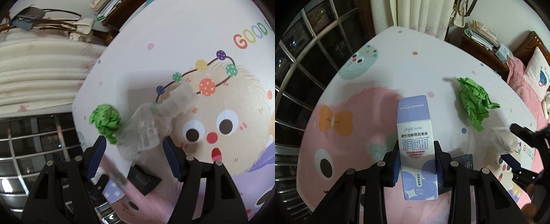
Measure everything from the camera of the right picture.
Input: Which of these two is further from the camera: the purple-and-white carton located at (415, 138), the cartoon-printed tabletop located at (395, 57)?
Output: cartoon-printed tabletop
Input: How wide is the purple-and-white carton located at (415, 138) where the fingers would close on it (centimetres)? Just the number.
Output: 3.5
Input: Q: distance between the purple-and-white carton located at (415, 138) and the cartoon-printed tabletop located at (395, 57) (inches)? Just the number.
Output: 9.1
